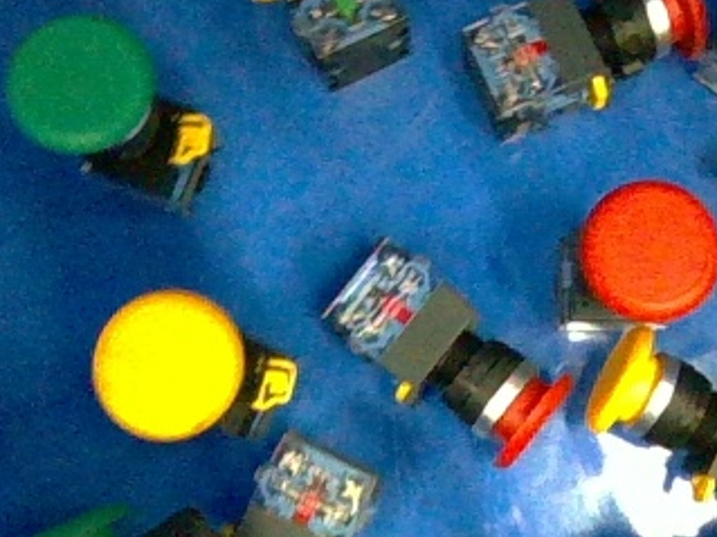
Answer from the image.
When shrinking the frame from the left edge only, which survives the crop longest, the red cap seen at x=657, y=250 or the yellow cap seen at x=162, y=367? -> the red cap
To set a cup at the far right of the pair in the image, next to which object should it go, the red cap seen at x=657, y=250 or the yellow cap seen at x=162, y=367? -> the red cap
